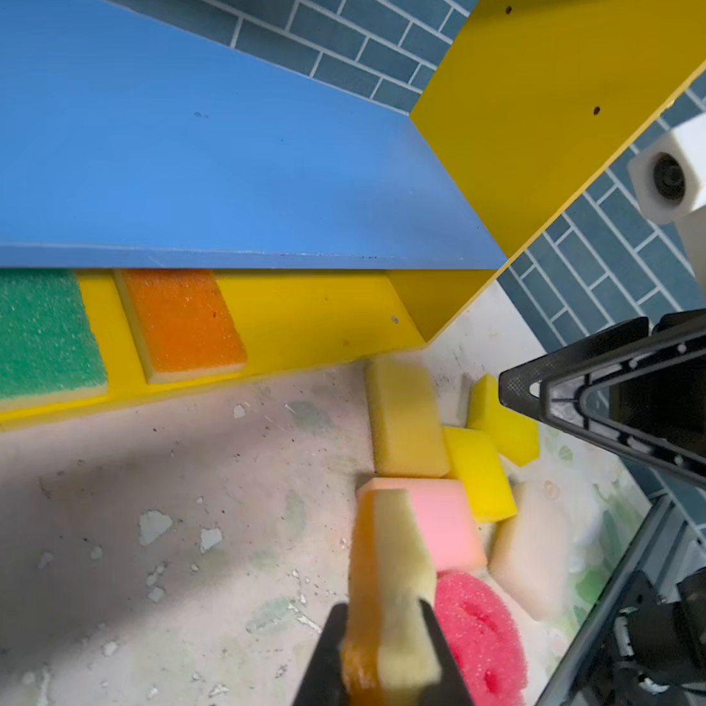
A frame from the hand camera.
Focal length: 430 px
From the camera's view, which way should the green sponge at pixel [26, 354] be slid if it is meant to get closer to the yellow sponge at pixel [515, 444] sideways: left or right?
right
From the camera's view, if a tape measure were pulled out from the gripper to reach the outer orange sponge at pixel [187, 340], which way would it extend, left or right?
left
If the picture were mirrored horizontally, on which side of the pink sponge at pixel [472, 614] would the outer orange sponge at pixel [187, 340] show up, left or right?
right
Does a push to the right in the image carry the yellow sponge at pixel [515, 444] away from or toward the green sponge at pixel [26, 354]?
away from
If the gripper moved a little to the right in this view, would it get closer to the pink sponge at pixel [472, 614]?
yes
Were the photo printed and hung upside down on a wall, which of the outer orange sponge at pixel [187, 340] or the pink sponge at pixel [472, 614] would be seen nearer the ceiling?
the pink sponge
